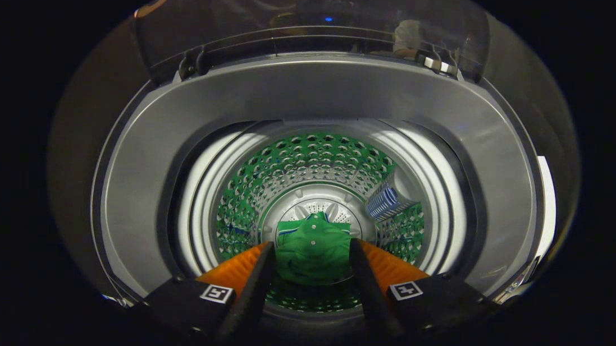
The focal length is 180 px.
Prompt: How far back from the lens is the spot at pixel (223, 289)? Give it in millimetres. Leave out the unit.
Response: 65

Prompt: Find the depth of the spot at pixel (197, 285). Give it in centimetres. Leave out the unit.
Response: 6.3

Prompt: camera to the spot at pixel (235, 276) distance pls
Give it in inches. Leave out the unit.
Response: 3.5

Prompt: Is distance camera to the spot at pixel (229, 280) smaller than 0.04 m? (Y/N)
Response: N

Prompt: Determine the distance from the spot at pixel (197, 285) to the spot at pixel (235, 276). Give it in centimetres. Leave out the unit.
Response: 2.9

